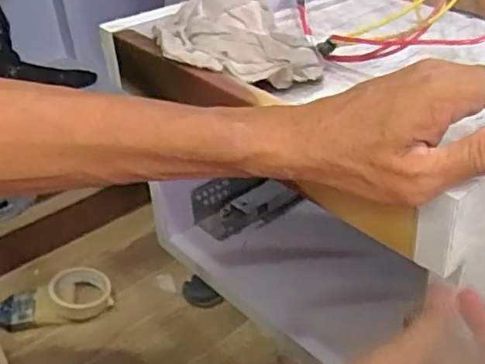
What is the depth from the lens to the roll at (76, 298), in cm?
96.2
